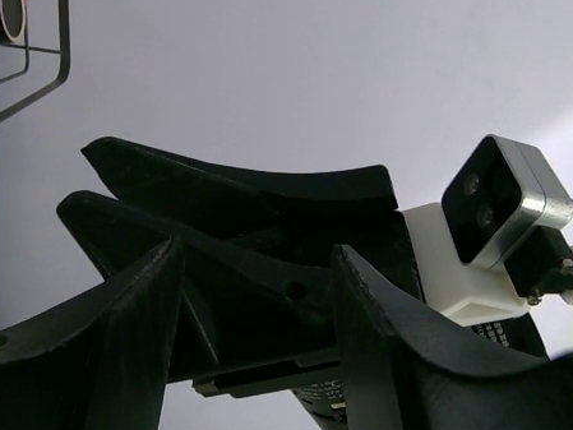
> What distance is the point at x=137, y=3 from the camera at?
62.0 cm
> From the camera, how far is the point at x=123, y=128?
64.9 cm
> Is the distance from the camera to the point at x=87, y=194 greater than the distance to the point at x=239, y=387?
nope
